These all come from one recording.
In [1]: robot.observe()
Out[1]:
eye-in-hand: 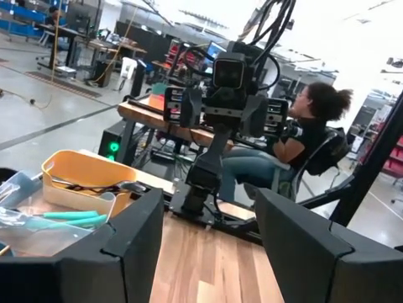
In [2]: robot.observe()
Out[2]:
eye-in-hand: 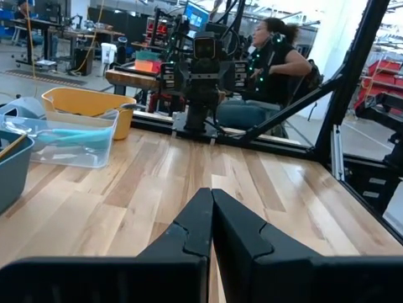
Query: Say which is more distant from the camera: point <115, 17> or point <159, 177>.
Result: point <115, 17>
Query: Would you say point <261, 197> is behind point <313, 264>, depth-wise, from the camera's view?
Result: yep
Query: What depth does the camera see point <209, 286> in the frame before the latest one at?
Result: about 53.5 cm
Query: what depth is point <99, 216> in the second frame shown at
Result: about 37.4 cm
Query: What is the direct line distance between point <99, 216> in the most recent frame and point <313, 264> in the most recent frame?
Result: about 37.9 cm
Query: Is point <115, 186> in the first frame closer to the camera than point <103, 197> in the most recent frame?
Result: nope
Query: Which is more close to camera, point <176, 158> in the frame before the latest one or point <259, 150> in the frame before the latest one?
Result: point <259, 150> in the frame before the latest one
